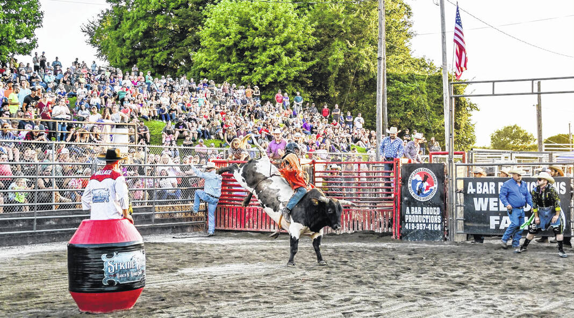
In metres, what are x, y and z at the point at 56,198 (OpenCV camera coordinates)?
(-5.72, 0.99, 14.70)

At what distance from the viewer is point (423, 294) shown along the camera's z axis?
8.45m

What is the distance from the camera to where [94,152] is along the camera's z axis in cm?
1590

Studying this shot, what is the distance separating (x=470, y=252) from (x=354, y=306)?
613 cm

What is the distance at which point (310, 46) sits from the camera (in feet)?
149

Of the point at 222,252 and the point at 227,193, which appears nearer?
the point at 222,252

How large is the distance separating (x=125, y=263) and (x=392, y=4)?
45068mm

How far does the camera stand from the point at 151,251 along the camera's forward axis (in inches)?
501

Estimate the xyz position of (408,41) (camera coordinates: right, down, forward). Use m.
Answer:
(10.93, -10.57, 53.53)

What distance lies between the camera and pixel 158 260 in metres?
11.5

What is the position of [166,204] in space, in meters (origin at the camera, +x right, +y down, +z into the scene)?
(-3.37, 1.28, 16.66)

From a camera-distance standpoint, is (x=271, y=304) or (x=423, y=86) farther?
(x=423, y=86)

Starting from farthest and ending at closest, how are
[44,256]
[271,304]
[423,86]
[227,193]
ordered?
1. [423,86]
2. [227,193]
3. [44,256]
4. [271,304]

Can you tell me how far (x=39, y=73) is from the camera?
23859 mm

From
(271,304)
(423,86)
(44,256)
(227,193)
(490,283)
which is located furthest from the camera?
(423,86)

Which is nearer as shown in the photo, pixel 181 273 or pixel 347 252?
pixel 181 273

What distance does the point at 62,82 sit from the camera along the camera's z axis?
80.2 feet

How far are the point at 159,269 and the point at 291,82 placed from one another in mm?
35147

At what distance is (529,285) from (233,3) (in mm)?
38443

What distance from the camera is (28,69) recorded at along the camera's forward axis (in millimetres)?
22750

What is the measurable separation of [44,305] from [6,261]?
168 inches

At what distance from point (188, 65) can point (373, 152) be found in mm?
25396

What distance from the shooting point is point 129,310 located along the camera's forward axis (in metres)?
7.30
